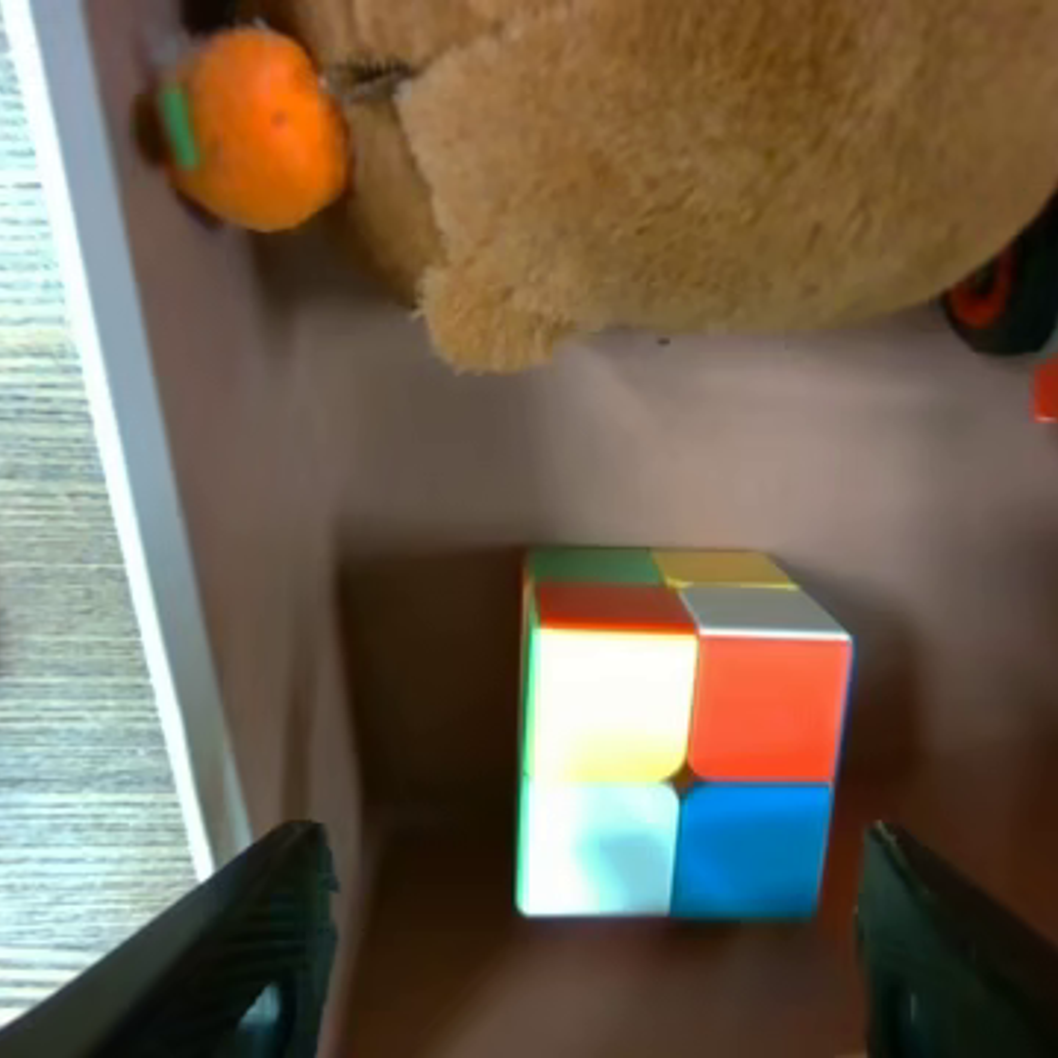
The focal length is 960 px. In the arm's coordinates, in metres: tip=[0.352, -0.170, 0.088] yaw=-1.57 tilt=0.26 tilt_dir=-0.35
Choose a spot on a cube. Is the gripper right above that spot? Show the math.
Cube: pixel (689, 656)
Where the gripper would land: (564, 682)
Error right in the picture: about 0.018 m
Error up in the picture: about 0.004 m
Picture right, in the arm's axes = (cos(yaw), sin(yaw)) = (cos(-1.57), sin(-1.57)) = (0.001, -1.000)
Picture up, in the arm's axes = (-sin(yaw), cos(yaw)) = (1.000, 0.001)
Move = error right * picture right + error up * picture up = 0.018 * (0.001, -1.000) + 0.004 * (1.000, 0.001) = (0.004, -0.018) m
Goal = tip + move = (0.352, -0.170) + (0.004, -0.018) = (0.356, -0.188) m
Length of the move = sqrt(0.004^2 + (-0.018)^2) = 0.018 m
Lined up (within 0.02 m)? 0.018 < 0.02, so yes
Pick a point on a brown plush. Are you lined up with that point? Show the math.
Brown plush: pixel (653, 163)
Where the gripper would land: (564, 682)
Error right in the picture: about 0.008 m
Error up in the picture: about 0.070 m
Picture right, in the arm's axes = (cos(yaw), sin(yaw)) = (cos(-1.57), sin(-1.57)) = (0.001, -1.000)
Picture up, in the arm's axes = (-sin(yaw), cos(yaw)) = (1.000, 0.001)
Move = error right * picture right + error up * picture up = 0.008 * (0.001, -1.000) + 0.070 * (1.000, 0.001) = (0.070, -0.008) m
Goal = tip + move = (0.352, -0.170) + (0.070, -0.008) = (0.422, -0.178) m
Length of the move = sqrt(0.070^2 + (-0.008)^2) = 0.070 m
Lined up (within 0.02 m)? 0.070 >= 0.02, so no
